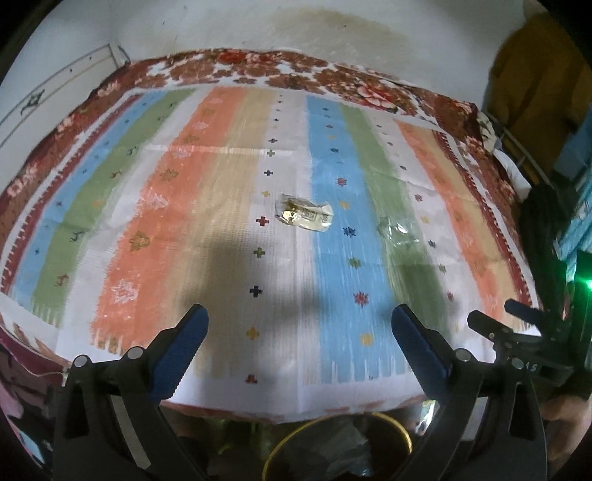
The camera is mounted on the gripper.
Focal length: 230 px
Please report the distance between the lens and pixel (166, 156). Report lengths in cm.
39.6
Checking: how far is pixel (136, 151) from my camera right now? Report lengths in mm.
391
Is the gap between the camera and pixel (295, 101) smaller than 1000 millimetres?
yes
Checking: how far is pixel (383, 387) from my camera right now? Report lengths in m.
0.240
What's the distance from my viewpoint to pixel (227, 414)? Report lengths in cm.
20.2
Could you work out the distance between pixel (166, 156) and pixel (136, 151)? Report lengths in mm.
97
